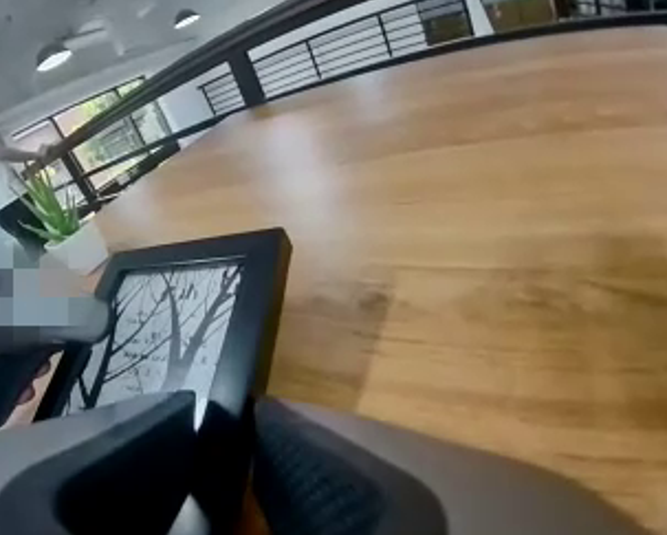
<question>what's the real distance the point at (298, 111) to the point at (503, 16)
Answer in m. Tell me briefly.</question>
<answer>They're about 5.373 meters apart.</answer>
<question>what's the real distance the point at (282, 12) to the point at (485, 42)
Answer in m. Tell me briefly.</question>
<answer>They're about 0.475 meters apart.</answer>
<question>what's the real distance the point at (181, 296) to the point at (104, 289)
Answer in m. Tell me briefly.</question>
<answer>They're about 0.045 meters apart.</answer>
